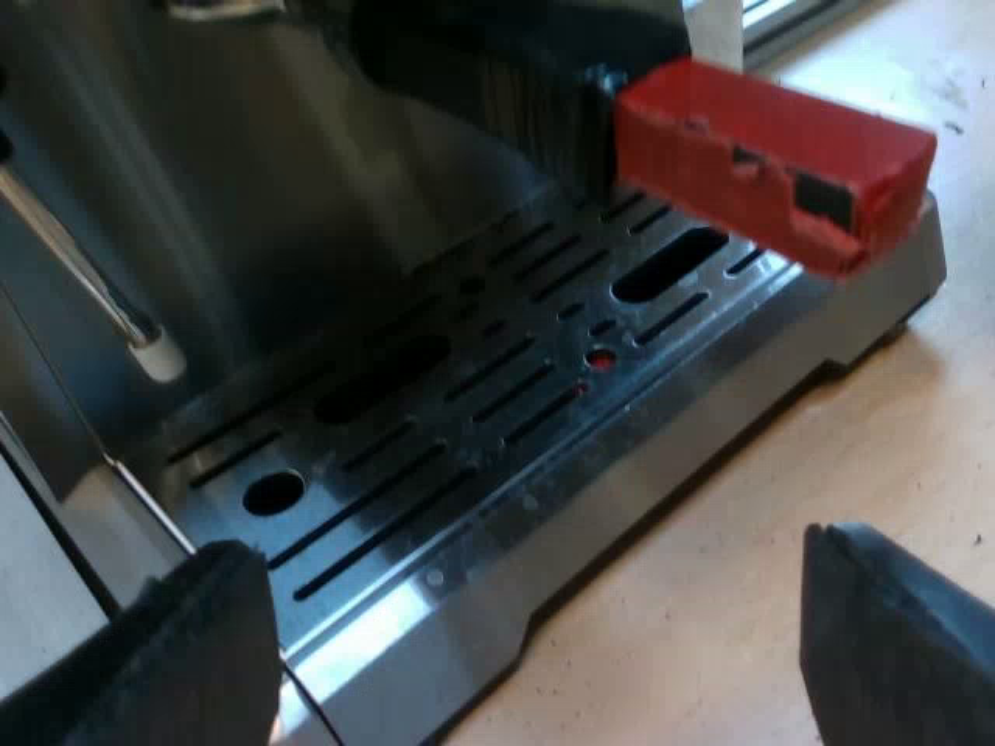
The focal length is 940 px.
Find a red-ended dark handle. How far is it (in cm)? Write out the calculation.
Position in the image: (770, 148)
Edge pixels: (613, 122), (918, 216)
Apparent size = sqrt((918 - 613)^2 + (216 - 122)^2) = 319 px
Real size: about 4.9 cm
Distance = focal length * real size / apparent size = 940 * 4.9 / 319 = 14.4 cm
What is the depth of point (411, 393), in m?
0.32
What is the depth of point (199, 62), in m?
0.28
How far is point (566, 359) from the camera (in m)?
0.32
